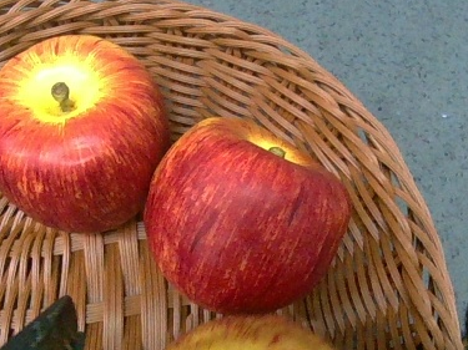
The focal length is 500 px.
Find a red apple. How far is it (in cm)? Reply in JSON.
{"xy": [73, 126], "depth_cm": 16.7}
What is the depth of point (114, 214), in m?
0.188
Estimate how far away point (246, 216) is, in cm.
15.2
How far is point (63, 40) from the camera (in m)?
0.185
